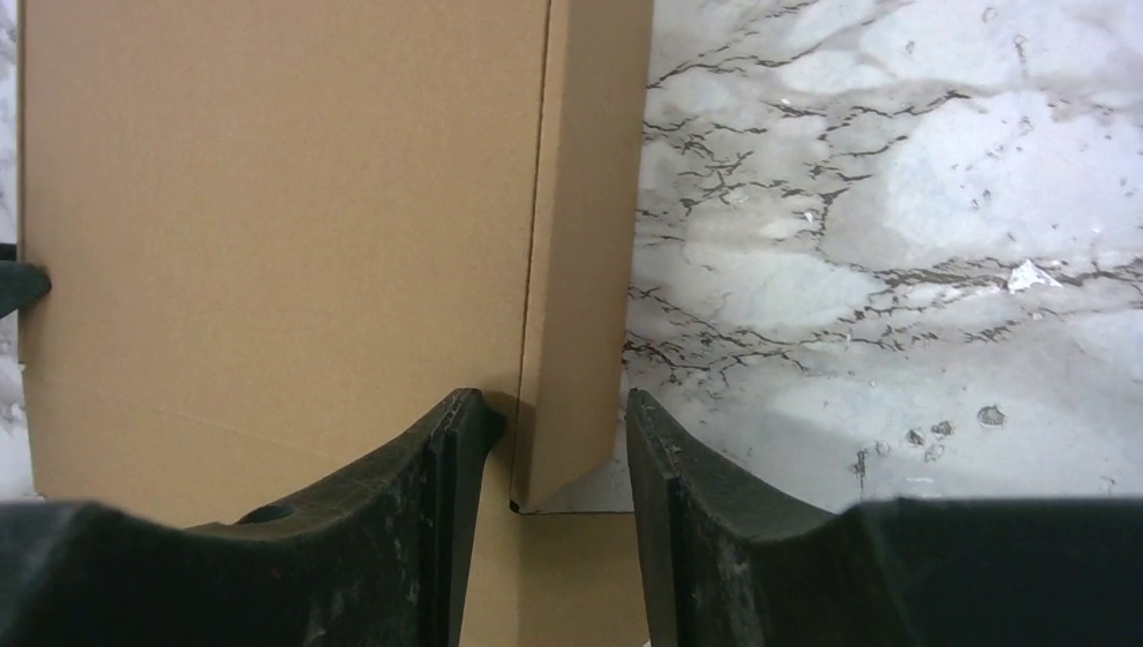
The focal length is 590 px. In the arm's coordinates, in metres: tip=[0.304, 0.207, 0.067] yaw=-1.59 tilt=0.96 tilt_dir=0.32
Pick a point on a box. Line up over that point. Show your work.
Box: pixel (326, 225)
Going straight down, the gripper lands at: (561, 399)
Offset right in the picture ~ -0.070 m
Offset up in the picture ~ 0.050 m
Picture right, in the arm's axes = (cos(yaw), sin(yaw)) = (cos(-1.59), sin(-1.59)) = (-0.019, -1.000)
Picture up, in the arm's axes = (-sin(yaw), cos(yaw)) = (1.000, -0.019)
Move = offset right * picture right + offset up * picture up = -0.070 * (-0.019, -1.000) + 0.050 * (1.000, -0.019) = (0.051, 0.069) m
New position = tip + move = (0.304, 0.207) + (0.051, 0.069) = (0.355, 0.276) m
Distance to move = sqrt(0.051**2 + 0.069**2) = 0.086 m
Lined up to begin with (within 0.02 m)? 0.086 >= 0.02, so no
